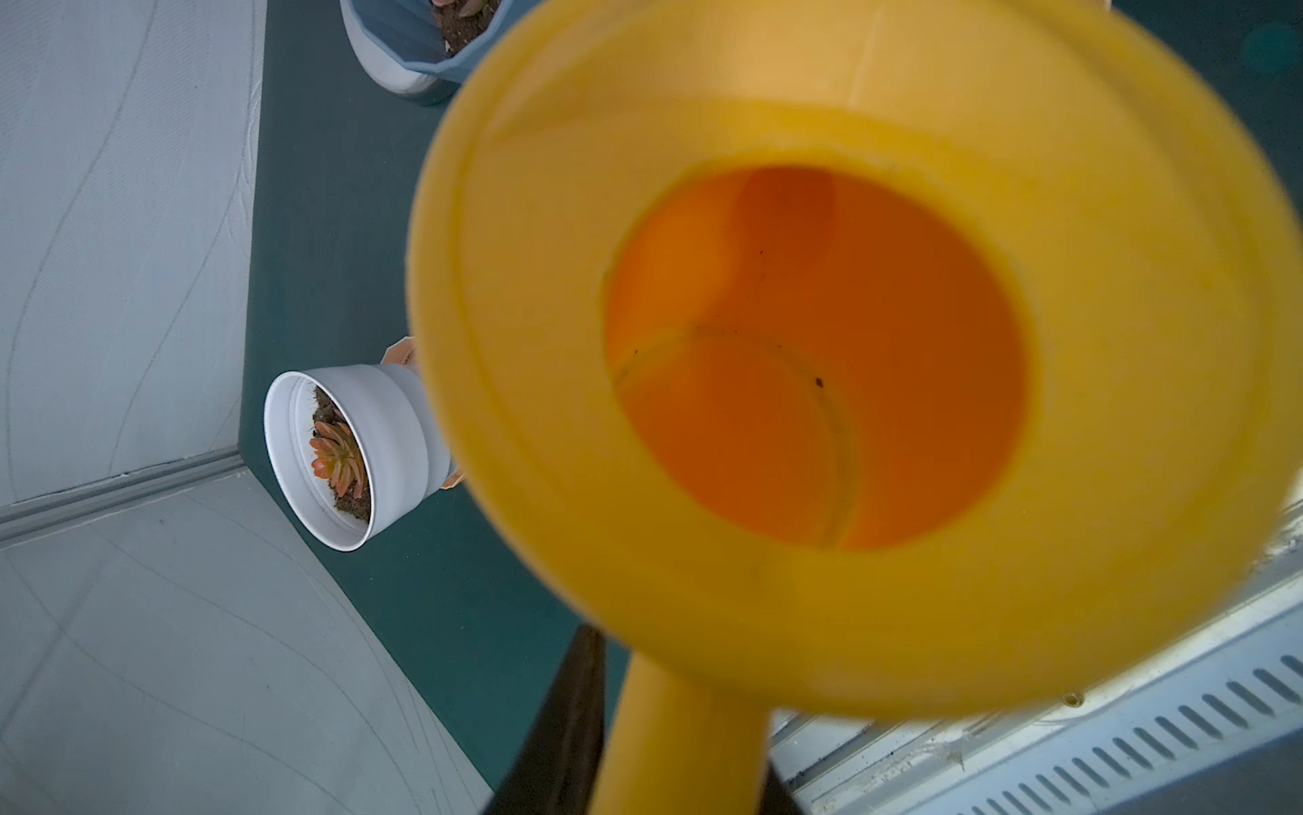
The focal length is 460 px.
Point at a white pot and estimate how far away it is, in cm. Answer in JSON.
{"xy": [377, 394], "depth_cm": 32.7}
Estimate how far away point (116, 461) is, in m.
0.602
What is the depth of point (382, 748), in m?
0.561
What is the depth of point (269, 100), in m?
0.466
